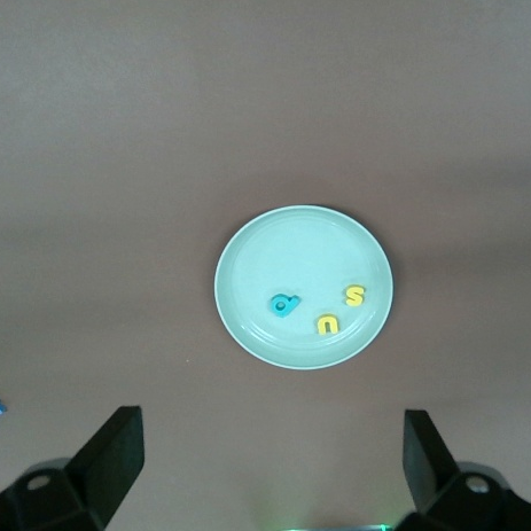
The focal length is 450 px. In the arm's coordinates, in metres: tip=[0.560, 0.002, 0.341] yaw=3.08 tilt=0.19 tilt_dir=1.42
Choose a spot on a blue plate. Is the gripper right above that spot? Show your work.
Blue plate: at (302, 278)
Spot straight below the gripper: (298, 219)
Gap right in the picture ≈ 0.003 m
Gap up in the picture ≈ -0.071 m
Picture right, in the arm's axes = (cos(yaw), sin(yaw)) = (cos(3.08), sin(3.08)) = (-0.998, 0.062)
Picture up, in the arm's axes = (-sin(yaw), cos(yaw)) = (-0.062, -0.998)
Move = gap right * picture right + gap up * picture up = 0.003 * (-0.998, 0.062) + (-0.071) * (-0.062, -0.998) = (0.001, 0.071) m
Target = tip + move = (0.560, 0.002) + (0.001, 0.071) = (0.561, 0.073) m
Distance to move = sqrt(0.001^2 + 0.071^2) = 0.071 m
Lined up (within 0.02 m)? 0.071 >= 0.02, so no
